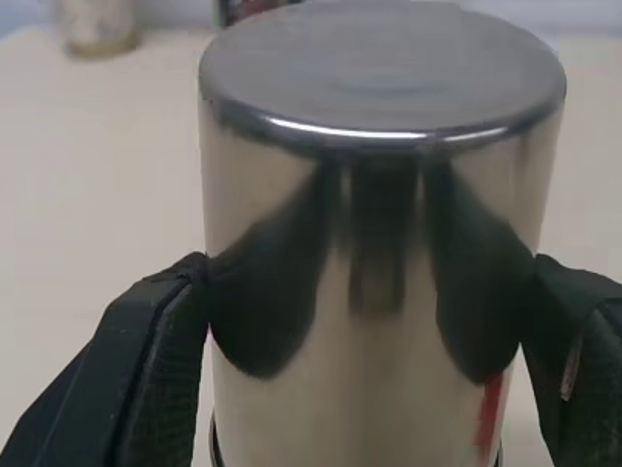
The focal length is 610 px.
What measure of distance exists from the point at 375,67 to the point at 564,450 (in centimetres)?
6.1

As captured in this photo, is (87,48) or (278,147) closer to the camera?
(278,147)

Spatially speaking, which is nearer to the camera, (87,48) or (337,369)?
(337,369)

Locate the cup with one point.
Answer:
(378, 270)

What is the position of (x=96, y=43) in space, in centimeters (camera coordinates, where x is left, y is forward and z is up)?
(18.9, 53.3, 16.8)

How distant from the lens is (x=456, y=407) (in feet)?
0.300

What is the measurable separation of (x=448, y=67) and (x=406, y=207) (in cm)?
2.9

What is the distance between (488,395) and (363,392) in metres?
0.022

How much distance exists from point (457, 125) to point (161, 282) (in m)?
0.048

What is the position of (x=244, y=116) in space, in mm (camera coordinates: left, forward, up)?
(8, 78, 15)

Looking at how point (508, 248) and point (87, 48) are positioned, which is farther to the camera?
point (87, 48)

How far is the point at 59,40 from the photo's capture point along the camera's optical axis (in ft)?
1.904

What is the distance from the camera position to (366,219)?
0.246 feet

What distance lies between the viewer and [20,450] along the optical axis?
0.061 meters

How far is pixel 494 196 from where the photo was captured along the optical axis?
76 mm

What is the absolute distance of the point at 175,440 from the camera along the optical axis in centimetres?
7.8

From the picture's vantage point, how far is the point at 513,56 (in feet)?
0.311

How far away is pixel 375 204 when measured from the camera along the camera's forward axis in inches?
2.91
